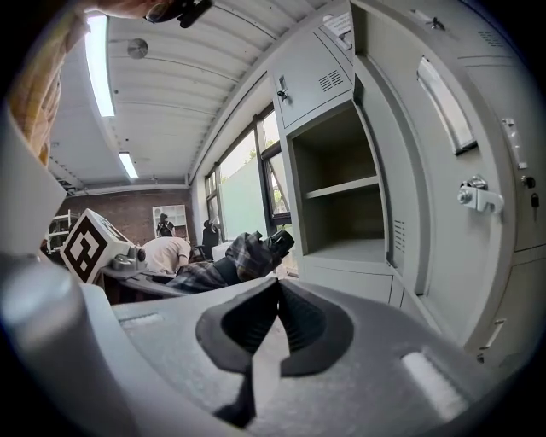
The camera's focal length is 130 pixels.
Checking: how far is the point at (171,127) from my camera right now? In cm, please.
The camera is 167.3 centimetres from the point at (171,127).

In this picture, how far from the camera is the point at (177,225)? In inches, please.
138.6 inches.

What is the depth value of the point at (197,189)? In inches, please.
Looks like 130.7 inches.

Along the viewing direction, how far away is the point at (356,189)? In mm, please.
Around 351 millimetres.

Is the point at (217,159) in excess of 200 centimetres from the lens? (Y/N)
Y

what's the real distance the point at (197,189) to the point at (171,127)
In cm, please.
Straight line: 187.6 centimetres.

